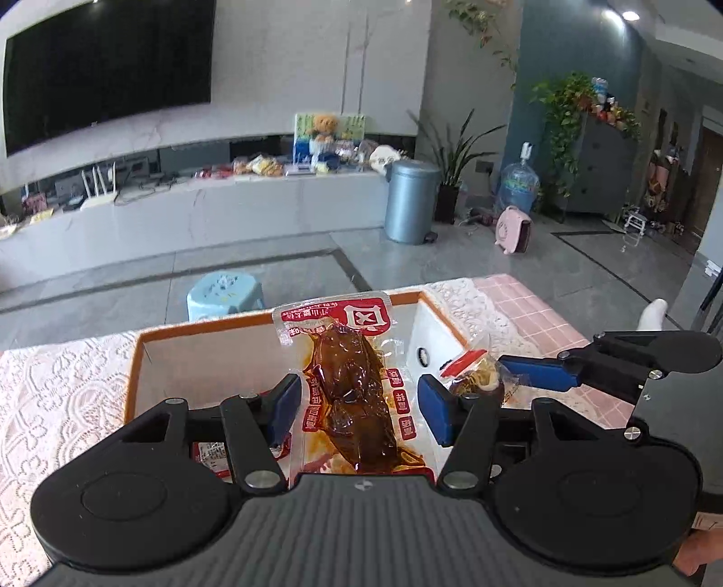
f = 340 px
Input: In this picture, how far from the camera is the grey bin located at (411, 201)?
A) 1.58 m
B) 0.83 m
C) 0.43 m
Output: A
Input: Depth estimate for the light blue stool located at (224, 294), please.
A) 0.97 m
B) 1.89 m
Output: A
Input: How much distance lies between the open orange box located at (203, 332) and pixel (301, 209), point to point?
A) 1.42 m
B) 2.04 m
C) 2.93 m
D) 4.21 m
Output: A
